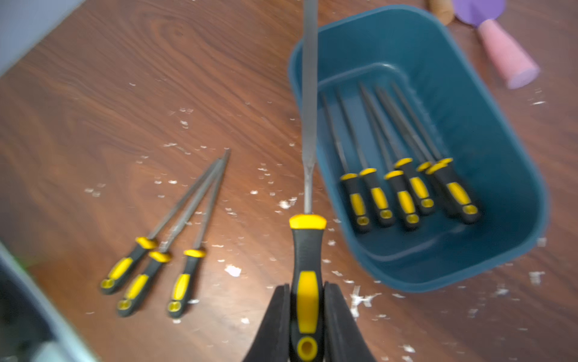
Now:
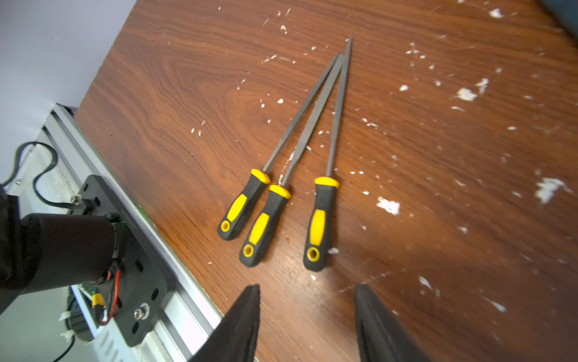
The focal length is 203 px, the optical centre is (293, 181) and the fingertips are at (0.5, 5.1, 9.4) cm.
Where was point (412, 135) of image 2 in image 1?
[253, 224]
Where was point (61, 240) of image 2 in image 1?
out of view
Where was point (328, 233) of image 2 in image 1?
[189, 290]
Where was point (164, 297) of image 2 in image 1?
[35, 347]
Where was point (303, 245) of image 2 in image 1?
[167, 299]
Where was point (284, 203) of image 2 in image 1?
[162, 266]
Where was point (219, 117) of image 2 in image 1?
[118, 183]
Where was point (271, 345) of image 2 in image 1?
out of view
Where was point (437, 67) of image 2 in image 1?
[273, 183]
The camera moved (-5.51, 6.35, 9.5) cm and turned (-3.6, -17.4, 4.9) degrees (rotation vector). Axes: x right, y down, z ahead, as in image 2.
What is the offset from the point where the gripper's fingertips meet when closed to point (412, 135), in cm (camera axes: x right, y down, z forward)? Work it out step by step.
In image 1: (253, 224)
Lens distortion: small
Corrected for the turn = (253, 224) rotated by (3.6, 17.4, -4.9) degrees = (318, 211)
Shift in x = 318 - 412 = -94 px
Pixels from centre = 318 - 293 = 25 px
Depth = (focal length * move right - pixels from centre * move ahead) / shift = (203 * (-5.51) - 25 * 9.5) / (-94) = (-1118.53 - 237.5) / (-94) = -1356.03 / (-94) = 14.4 cm
Right of the camera: about 8.4 cm
Down from the camera: about -3.1 cm
Offset = (right, down, depth) - fingertips = (8.4, -3.1, 14.4) - (0.5, 5.1, 9.4) = (7.9, -8.2, 5.0) cm
If I closed now, would that point be between the fingertips? no
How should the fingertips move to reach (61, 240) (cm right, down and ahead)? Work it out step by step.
In image 1: out of view, so can't triangulate
Depth by eye: about 17.0 cm
Right of the camera: about -19.6 cm
Down from the camera: about 4.6 cm
Offset = (right, down, depth) - fingertips = (-19.6, 4.6, 17.0) - (0.5, 5.1, 9.4) = (-20.1, -0.5, 7.6) cm
If I closed now, would that point be between the fingertips? no
